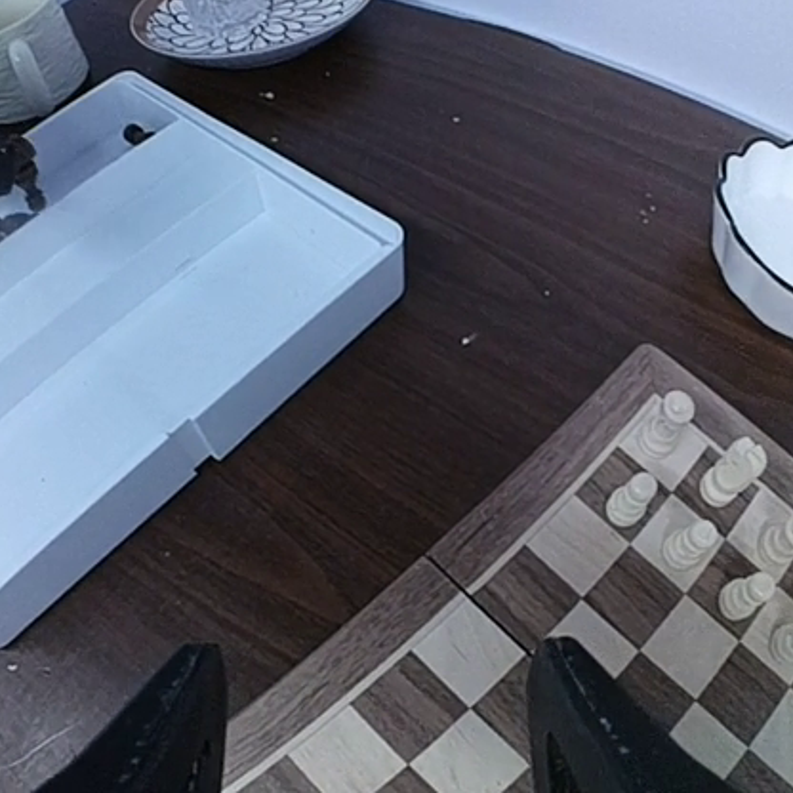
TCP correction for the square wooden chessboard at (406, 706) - 1 cm right / 11 cm down
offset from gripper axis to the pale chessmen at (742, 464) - 14 cm right / 4 cm down
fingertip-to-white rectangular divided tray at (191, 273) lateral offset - 10 cm left
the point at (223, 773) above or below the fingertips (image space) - below
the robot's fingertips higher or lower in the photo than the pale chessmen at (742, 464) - lower
